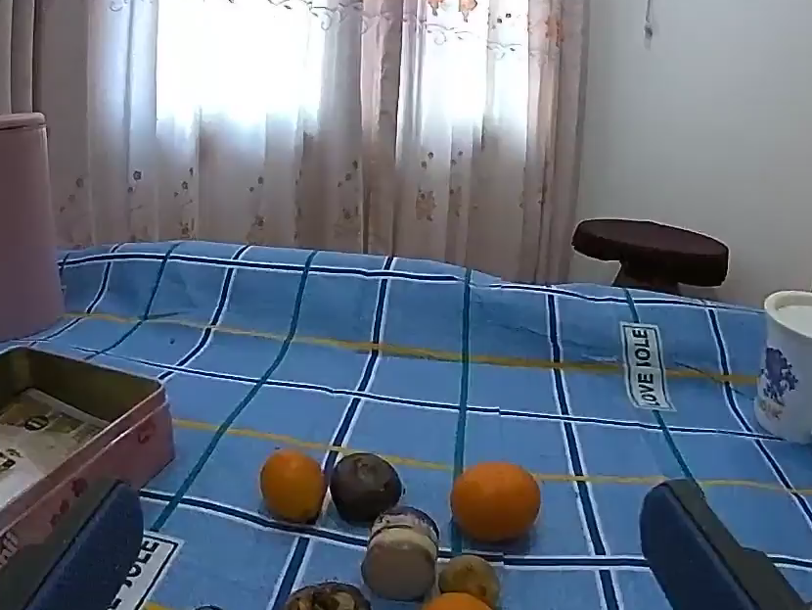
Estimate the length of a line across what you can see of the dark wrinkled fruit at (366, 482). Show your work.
Physical span ≈ 3.8 cm
Edge pixels: (334, 505), (391, 465)
Span in the image = √((391 − 334)² + (505 − 465)²) = 70 px
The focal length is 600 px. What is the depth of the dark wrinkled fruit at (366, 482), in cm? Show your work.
Distance = focal length × physical span / span in the image = 600 × 3.8 / 70 = 32.6 cm
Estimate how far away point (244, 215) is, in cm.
142.7
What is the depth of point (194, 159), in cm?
130.5
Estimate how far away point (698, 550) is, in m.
0.084
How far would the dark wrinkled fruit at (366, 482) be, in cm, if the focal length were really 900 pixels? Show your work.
Distance = focal length × physical span / span in the image = 900 × 3.8 / 70 = 48.9 cm
